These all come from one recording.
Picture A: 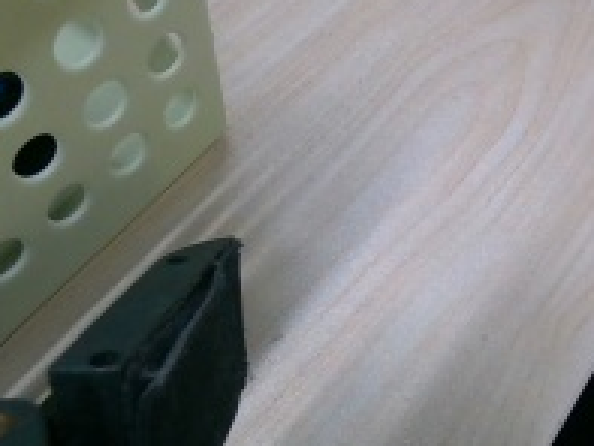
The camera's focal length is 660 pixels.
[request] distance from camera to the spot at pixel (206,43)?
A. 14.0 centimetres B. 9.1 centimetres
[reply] A. 14.0 centimetres
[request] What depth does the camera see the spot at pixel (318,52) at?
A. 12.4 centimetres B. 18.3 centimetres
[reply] B. 18.3 centimetres
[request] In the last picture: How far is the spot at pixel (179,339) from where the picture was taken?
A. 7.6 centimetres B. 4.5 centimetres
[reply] A. 7.6 centimetres
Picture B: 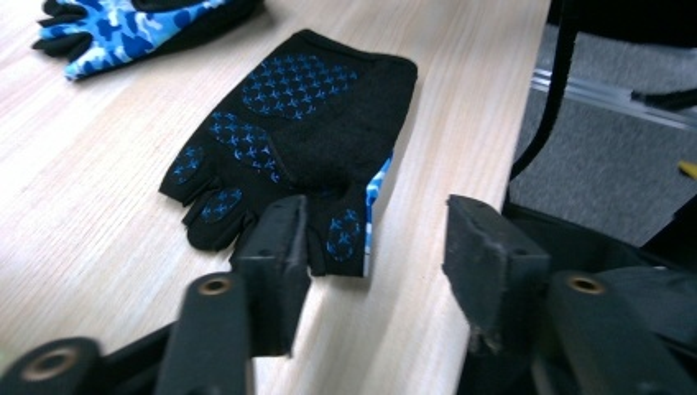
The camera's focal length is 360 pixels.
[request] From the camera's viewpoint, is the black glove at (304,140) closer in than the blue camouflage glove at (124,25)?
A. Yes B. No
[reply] A. Yes
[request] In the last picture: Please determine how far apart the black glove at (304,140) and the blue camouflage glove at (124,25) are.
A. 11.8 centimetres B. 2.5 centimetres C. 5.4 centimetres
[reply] A. 11.8 centimetres
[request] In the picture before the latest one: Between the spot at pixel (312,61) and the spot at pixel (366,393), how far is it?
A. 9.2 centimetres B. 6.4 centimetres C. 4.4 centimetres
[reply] A. 9.2 centimetres
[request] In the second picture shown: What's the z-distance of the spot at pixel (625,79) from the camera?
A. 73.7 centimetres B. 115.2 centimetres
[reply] B. 115.2 centimetres
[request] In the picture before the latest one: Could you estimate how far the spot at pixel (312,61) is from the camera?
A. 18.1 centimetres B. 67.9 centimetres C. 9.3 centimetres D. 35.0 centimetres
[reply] A. 18.1 centimetres
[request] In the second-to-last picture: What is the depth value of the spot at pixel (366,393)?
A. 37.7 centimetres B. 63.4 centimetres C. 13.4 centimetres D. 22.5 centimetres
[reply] C. 13.4 centimetres
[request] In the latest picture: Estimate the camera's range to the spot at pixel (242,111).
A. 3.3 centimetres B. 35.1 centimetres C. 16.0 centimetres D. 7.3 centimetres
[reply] C. 16.0 centimetres
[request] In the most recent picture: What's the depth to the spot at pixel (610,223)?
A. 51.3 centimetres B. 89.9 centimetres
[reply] B. 89.9 centimetres
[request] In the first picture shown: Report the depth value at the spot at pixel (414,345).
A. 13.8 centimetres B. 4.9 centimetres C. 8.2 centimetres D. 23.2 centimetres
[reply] A. 13.8 centimetres
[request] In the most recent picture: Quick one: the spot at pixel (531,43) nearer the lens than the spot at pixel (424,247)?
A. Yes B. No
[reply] B. No
